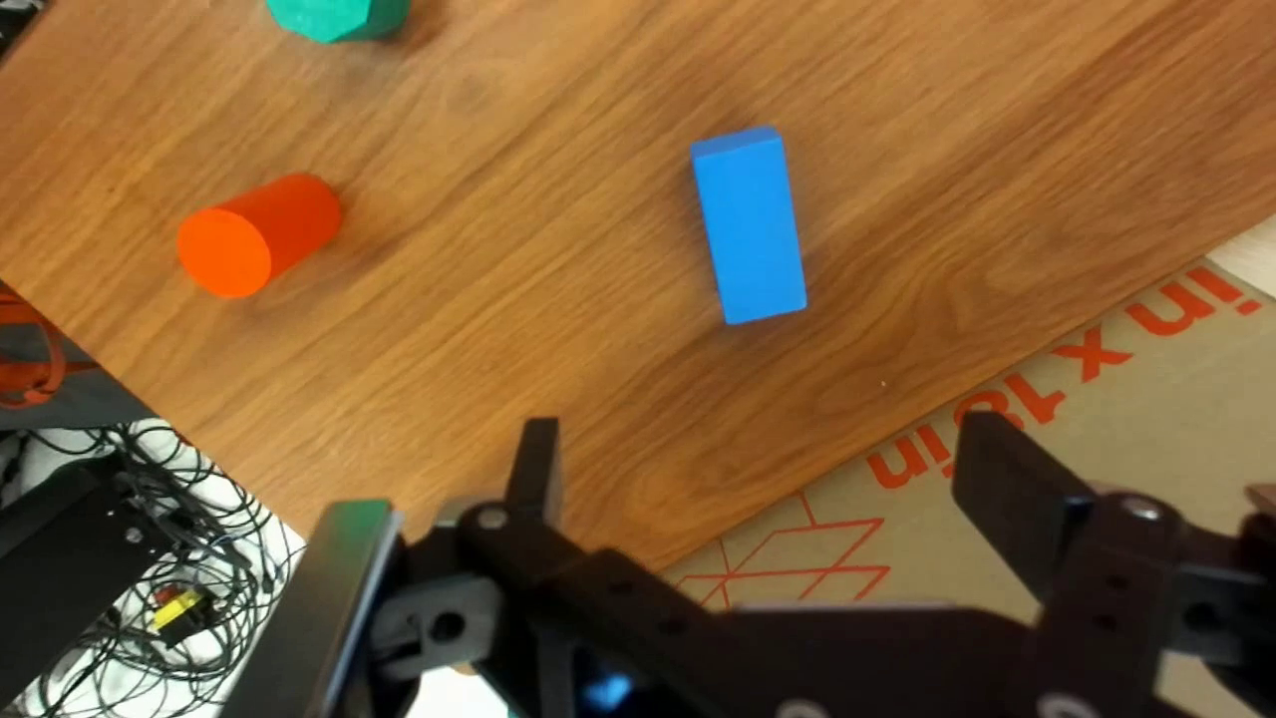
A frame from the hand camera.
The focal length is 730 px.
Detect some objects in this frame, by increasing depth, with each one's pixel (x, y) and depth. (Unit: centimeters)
blue rectangular block: [742, 178]; 23.6 cm
orange cylinder: [234, 247]; 23.7 cm
cardboard box: [1170, 395]; 26.9 cm
tangled black cable: [226, 543]; 131.1 cm

